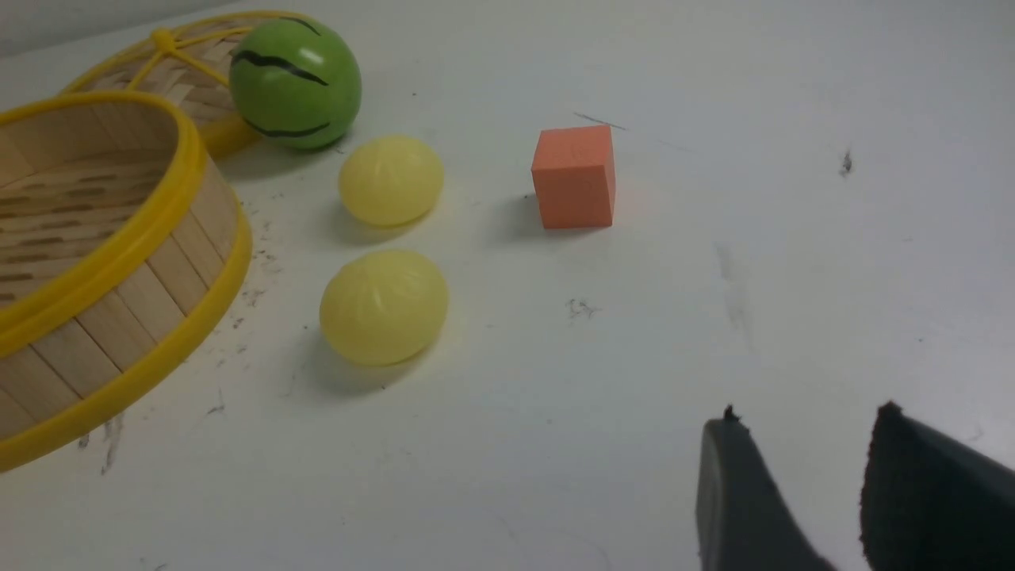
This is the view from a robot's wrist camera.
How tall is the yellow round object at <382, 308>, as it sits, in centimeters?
It stands 3.8 cm high.
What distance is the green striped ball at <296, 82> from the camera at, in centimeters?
It's roughly 40.7 cm from the lens.
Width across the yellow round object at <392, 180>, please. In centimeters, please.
Best guess: 5.2 cm.
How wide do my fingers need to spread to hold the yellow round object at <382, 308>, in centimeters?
Around 5.4 cm, I'd say.
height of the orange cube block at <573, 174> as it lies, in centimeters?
It stands 3.6 cm high.
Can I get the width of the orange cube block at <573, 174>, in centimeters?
Just about 3.8 cm.
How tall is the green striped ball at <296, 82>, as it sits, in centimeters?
It stands 7.3 cm high.
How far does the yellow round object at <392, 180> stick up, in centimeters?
I'd say 3.8 cm.
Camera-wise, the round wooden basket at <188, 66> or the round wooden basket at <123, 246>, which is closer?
The round wooden basket at <123, 246> is closer to the camera.
